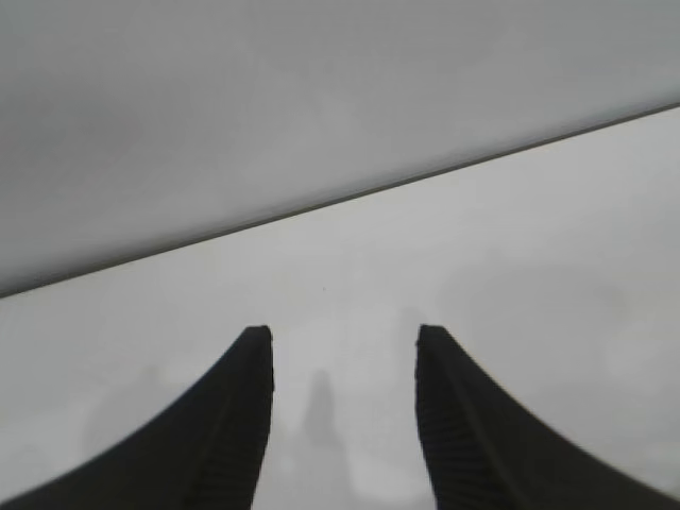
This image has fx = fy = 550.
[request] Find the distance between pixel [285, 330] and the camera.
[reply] around 0.272 meters
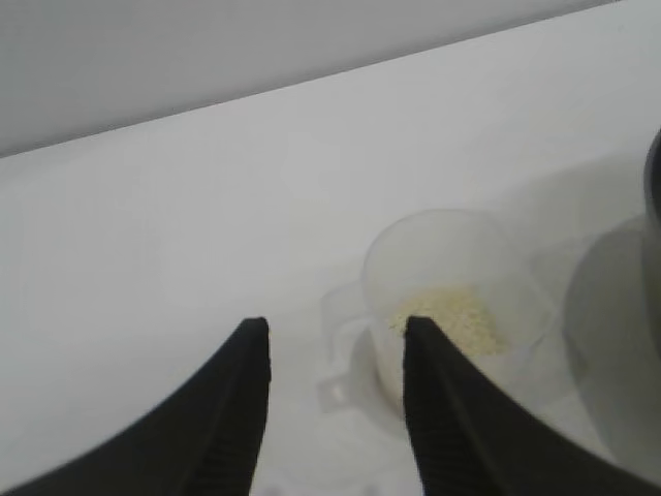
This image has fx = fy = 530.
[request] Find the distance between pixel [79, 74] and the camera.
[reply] around 0.401 meters
